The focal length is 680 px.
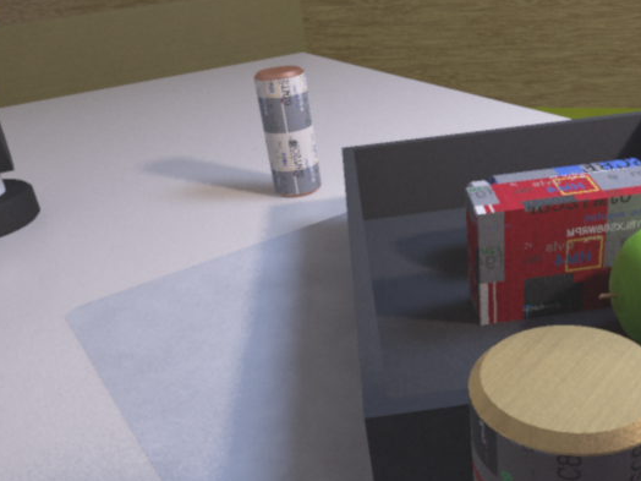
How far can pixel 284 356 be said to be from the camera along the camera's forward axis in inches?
18.52

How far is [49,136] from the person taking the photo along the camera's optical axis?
119.4cm

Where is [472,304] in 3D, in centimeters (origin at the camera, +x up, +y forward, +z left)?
(-4.7, 48.9, -11.2)

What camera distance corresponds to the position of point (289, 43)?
1690mm

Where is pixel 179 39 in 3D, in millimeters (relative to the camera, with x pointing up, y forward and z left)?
(448, 1588, 311)

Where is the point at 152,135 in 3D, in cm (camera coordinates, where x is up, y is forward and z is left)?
(16.4, 111.2, 26.0)

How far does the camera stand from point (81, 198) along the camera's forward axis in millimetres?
859

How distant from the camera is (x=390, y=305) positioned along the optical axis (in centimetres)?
50.6

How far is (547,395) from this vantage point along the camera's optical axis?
20.3 centimetres

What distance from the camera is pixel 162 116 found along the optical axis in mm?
1227

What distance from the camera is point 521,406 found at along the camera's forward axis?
200 mm

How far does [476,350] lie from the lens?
1.427 ft
